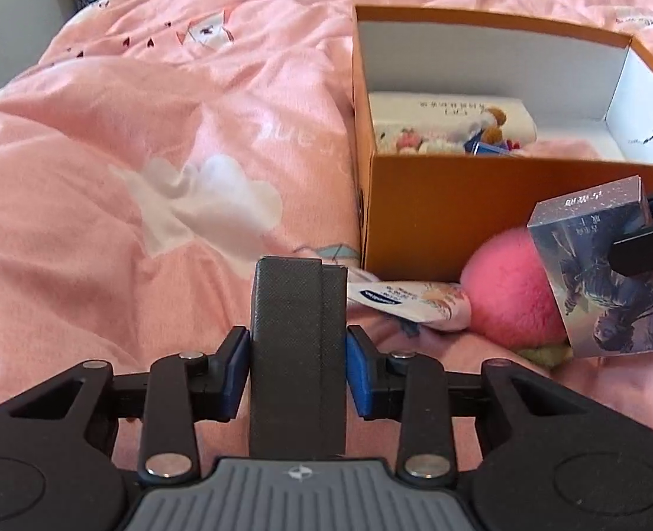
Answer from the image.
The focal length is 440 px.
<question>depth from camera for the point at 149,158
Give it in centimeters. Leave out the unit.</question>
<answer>33</answer>
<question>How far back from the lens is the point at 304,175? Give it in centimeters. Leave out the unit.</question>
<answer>31</answer>
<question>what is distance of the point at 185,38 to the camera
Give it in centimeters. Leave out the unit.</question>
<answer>52</answer>
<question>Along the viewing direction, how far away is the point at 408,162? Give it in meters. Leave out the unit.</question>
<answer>0.21</answer>
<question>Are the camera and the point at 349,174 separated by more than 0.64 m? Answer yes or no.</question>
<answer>no</answer>
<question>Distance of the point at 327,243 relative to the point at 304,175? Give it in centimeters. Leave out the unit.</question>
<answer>6</answer>
